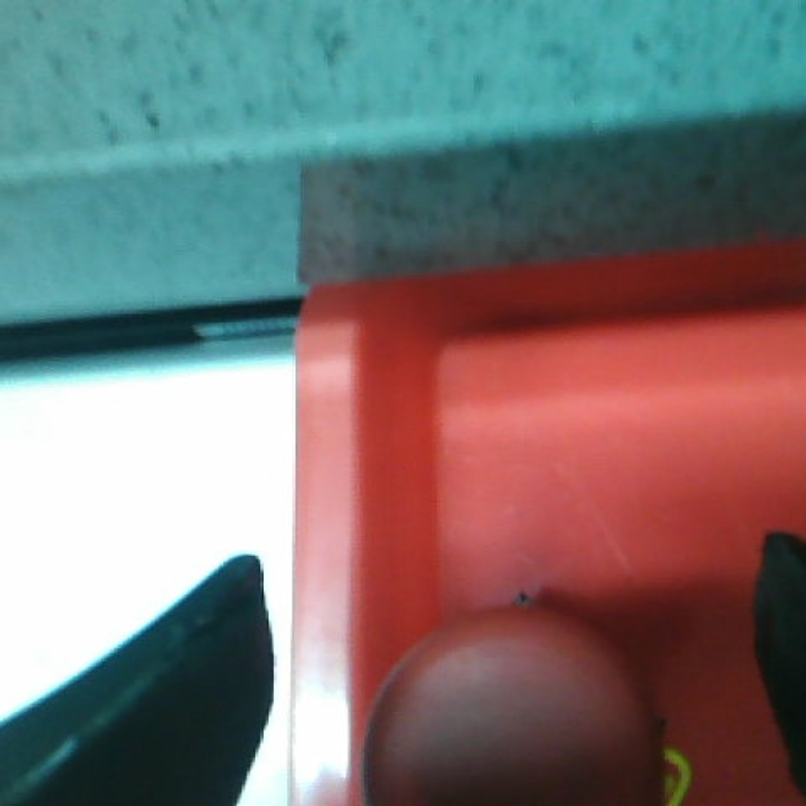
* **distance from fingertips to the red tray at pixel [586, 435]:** 7.2 centimetres
